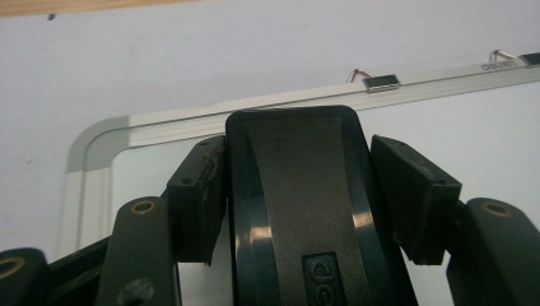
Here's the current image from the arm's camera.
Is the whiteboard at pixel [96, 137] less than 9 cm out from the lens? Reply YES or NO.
NO
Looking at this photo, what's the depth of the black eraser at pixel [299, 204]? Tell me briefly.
7.7 cm, roughly.
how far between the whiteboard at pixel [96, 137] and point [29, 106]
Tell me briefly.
Roughly 5.6 cm in a straight line.
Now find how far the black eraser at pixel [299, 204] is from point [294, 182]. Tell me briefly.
Straight line: 0.7 cm.
